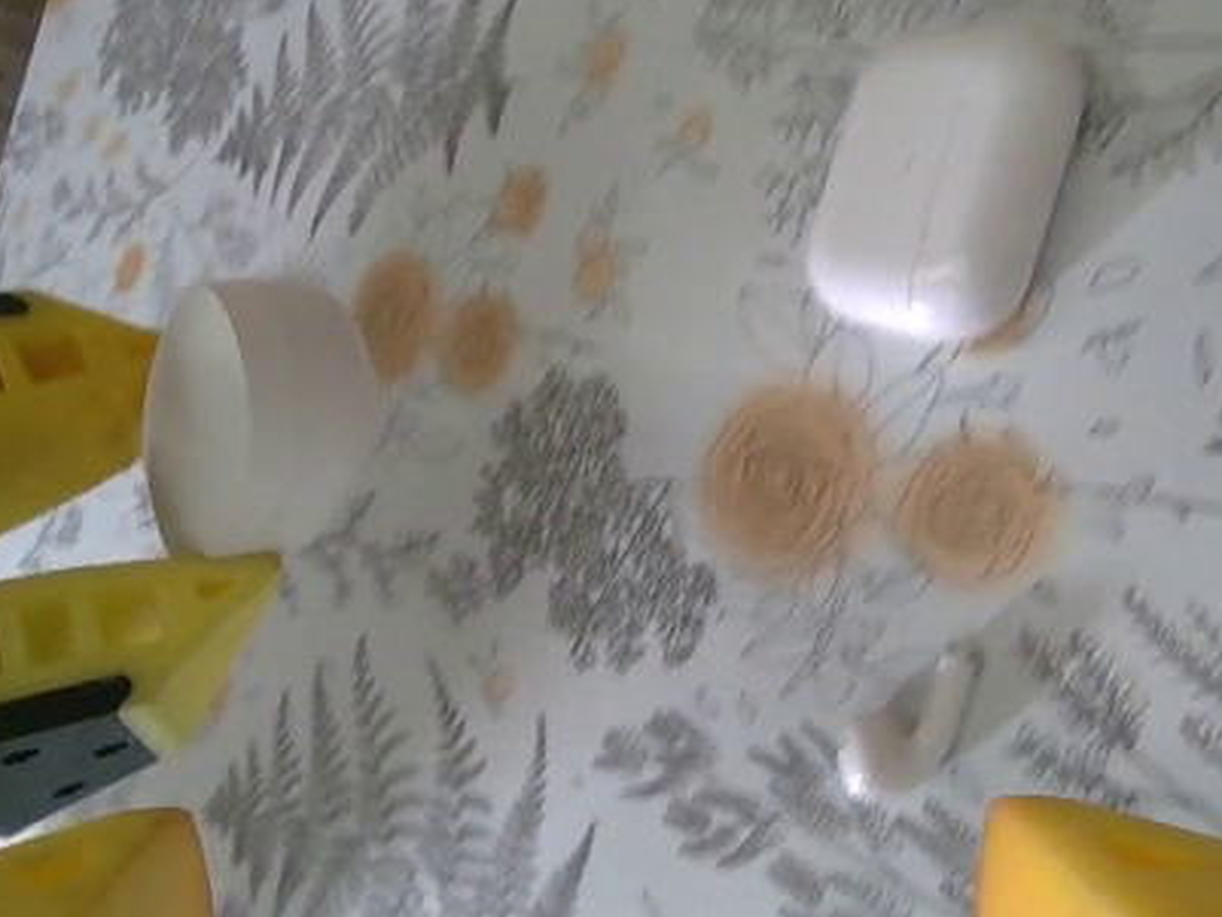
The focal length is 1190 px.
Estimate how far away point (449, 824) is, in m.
0.29
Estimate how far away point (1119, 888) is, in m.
0.07
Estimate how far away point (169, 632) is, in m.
0.19
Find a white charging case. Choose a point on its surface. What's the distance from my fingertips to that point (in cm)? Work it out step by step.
Where the fingertips would meet: pixel (593, 860), depth ~ 9.3 cm
White charging case: pixel (958, 132), depth ~ 21.1 cm
Ahead = object depth - fingertip depth = 21.1 - 9.3 = 11.8 cm
Right of the fingertips ~ 6.6 cm
Down from the fingertips ~ -8.4 cm
Straight-line distance = sqrt(ahead**2 + right**2 + down**2) = sqrt(11.8**2 + 6.6**2 + (-8.4)**2) = 15.9 cm
